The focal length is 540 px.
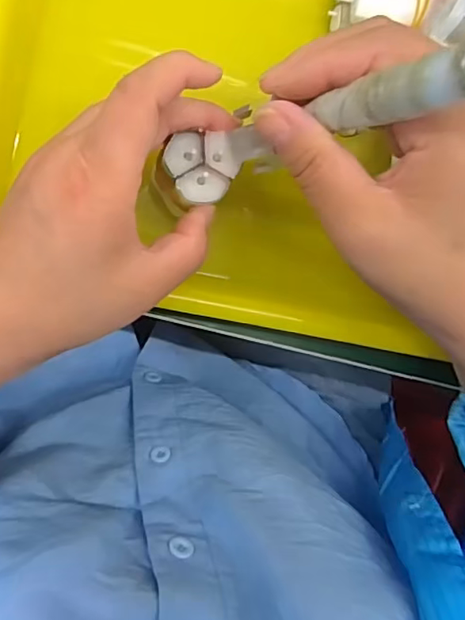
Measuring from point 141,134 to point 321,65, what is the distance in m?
0.070

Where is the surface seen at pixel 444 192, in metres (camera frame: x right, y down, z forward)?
(0.069, -0.040, 0.183)

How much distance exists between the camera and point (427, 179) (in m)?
0.184

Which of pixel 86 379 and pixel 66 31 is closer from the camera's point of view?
pixel 66 31

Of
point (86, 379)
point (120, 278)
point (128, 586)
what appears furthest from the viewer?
point (86, 379)

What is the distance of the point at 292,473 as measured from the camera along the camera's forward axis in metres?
0.327

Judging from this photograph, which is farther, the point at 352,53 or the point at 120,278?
the point at 120,278

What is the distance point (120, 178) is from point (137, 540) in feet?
0.617

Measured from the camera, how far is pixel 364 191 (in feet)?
0.643

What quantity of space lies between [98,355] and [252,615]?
0.246 meters

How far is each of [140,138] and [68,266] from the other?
0.054 meters

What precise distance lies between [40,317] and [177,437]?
0.558ft

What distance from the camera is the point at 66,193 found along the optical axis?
19.3 centimetres

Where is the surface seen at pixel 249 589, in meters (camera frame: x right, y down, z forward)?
(0.007, 0.128, 0.262)

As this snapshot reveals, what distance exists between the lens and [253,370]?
46.8cm

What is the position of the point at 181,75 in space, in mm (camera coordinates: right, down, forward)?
(-20, -91, 202)

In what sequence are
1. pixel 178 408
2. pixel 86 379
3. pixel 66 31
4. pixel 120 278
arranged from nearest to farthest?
pixel 120 278 → pixel 66 31 → pixel 178 408 → pixel 86 379

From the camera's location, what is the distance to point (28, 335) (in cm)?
20.9

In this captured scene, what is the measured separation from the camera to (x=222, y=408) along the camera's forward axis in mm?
371

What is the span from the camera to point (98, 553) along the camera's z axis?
253 millimetres

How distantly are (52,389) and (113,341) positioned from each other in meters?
0.060

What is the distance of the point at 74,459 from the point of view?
1.134ft

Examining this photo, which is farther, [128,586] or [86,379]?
[86,379]
